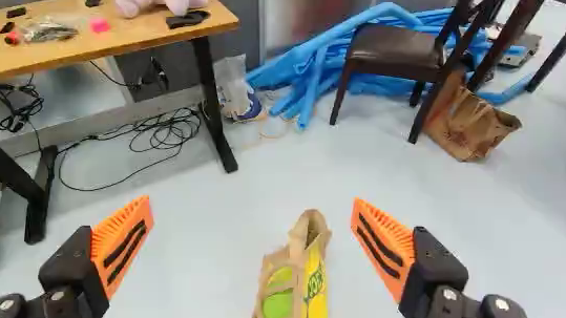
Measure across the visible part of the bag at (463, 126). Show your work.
Real size ≈ 28.9 cm
Edge pixels: (444, 149), (485, 101)
Size in the image = √((485 - 444)² + (149 - 101)²) = 63 px
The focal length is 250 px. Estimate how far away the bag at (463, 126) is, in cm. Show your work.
Depth = focal length × real size / size in the image = 250 × 28.9 / 63 = 114.7 cm
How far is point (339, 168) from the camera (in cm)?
123.3
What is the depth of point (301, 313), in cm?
59.4
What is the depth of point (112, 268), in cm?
12.9
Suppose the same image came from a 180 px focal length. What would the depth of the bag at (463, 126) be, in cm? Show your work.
Depth = focal length × real size / size in the image = 180 × 28.9 / 63 = 82.6 cm
